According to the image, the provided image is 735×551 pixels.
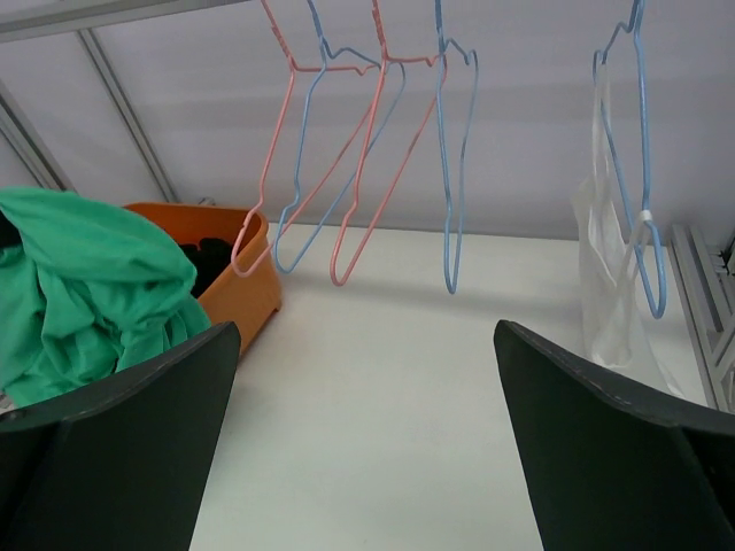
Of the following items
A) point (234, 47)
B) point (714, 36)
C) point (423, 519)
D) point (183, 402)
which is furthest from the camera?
point (234, 47)

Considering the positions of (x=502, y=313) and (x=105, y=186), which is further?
(x=105, y=186)

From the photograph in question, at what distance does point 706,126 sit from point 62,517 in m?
0.842

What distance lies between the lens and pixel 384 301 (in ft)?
2.541

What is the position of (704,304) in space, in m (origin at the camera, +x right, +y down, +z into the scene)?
(0.468, 0.033, 0.617)

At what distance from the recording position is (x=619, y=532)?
0.078 metres

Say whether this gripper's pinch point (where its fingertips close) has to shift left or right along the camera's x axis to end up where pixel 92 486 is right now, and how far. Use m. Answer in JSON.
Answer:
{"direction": "left", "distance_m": 0.044}

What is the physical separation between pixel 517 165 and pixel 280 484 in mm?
634

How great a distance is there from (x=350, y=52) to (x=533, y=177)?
0.383 meters

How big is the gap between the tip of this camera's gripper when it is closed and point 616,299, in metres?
0.335

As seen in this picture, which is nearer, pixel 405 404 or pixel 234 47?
pixel 405 404

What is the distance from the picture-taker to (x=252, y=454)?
59.2 cm

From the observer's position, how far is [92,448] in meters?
0.073

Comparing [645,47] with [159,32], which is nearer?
[645,47]

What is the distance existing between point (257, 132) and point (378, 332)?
50.8cm

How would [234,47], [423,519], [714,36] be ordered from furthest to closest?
[234,47] > [714,36] > [423,519]

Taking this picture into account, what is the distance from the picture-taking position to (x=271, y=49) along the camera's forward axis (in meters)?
0.800

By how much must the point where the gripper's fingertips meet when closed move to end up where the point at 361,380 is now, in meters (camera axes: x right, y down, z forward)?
(-0.010, 0.127, 0.505)

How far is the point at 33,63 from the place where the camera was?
0.827 metres

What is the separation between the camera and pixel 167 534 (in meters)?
0.099

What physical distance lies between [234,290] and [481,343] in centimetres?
37.3

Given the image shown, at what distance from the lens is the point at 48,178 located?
29.95 inches

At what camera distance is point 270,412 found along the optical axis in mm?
637

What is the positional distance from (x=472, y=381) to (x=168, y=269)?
419mm

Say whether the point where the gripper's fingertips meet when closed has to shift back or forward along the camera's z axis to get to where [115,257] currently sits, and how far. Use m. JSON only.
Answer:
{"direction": "forward", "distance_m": 0.226}

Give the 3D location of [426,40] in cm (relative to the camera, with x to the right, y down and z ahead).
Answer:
(9.2, -38.1, 70.4)

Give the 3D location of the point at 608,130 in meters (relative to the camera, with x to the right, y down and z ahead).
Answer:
(0.266, -0.168, 0.494)
